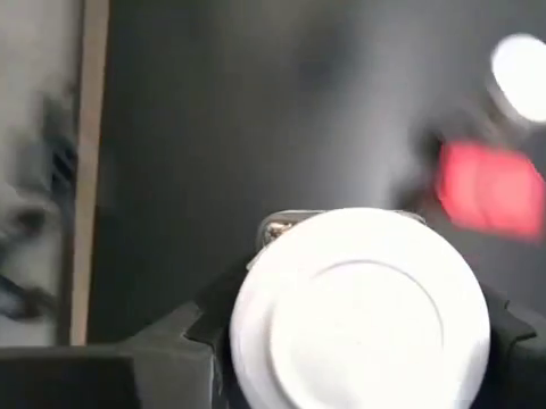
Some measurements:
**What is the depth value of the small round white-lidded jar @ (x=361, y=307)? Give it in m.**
0.074 metres.

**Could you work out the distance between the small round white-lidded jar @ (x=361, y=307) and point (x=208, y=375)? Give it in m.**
0.032 metres.

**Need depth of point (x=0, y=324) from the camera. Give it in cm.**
123.4 centimetres.

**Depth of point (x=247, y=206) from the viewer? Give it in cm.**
34.1 centimetres.

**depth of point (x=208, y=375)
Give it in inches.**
2.5 inches.

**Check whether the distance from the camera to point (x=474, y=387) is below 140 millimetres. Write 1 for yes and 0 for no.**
1

